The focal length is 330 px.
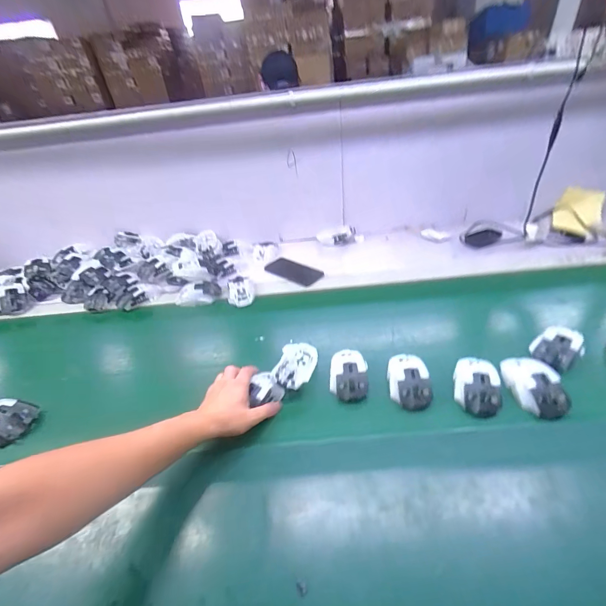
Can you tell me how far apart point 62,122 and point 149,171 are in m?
0.238

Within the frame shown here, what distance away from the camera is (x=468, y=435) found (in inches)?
20.30

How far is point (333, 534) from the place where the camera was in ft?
1.424

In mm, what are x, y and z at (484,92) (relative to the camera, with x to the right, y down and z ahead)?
(450, -521, 820)

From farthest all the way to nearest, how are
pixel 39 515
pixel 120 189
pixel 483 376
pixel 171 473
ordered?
1. pixel 120 189
2. pixel 483 376
3. pixel 171 473
4. pixel 39 515

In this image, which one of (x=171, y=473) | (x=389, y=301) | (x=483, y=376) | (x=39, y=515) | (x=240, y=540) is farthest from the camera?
(x=389, y=301)

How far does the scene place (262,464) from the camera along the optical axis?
1.649 feet

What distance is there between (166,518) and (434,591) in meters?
0.340

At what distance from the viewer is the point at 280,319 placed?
0.778 metres

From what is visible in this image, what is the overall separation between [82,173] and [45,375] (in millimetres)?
611

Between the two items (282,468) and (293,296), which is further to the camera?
(293,296)

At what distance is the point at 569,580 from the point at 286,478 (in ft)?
1.146

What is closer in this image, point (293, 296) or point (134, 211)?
point (293, 296)

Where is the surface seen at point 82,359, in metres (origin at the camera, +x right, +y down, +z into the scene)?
(-0.592, 0.153, 0.891)

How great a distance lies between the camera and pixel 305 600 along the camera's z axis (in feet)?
1.255

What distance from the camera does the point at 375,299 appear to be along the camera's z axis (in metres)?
0.767

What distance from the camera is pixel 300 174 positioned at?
1009mm

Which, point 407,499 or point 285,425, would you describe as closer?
point 407,499

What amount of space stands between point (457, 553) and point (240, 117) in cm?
99.4

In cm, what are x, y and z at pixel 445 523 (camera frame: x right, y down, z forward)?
(18.5, 28.5, 42.9)

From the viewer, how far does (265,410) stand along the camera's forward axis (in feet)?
1.768

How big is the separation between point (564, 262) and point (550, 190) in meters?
0.293

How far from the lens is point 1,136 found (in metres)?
0.958
